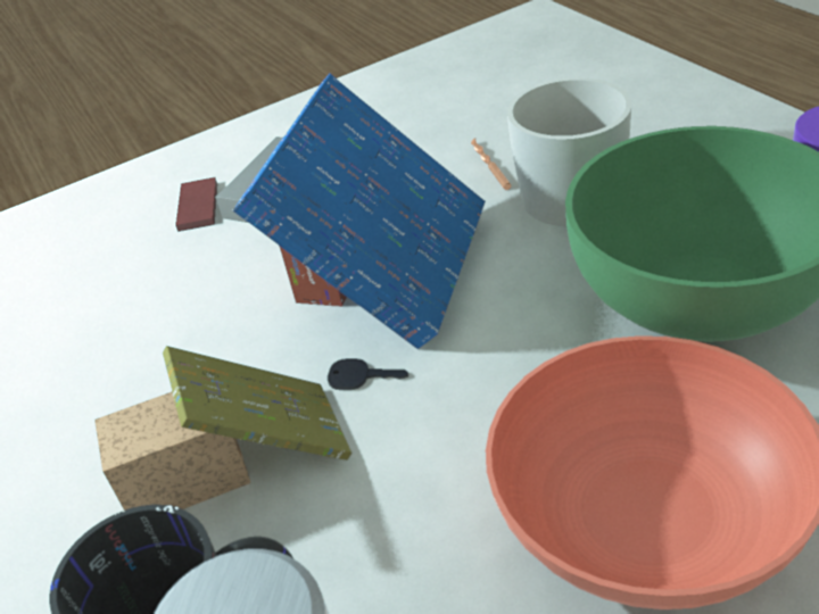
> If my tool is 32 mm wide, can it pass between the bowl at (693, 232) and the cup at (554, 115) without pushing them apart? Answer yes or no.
No
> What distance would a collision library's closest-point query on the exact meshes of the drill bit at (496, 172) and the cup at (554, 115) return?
12 mm
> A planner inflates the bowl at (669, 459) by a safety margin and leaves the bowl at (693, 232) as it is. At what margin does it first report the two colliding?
13 mm
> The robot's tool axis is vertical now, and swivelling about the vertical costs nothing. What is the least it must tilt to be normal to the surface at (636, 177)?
77 deg
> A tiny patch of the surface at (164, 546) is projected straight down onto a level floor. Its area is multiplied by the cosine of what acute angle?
87 deg
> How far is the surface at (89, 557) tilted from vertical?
2 deg
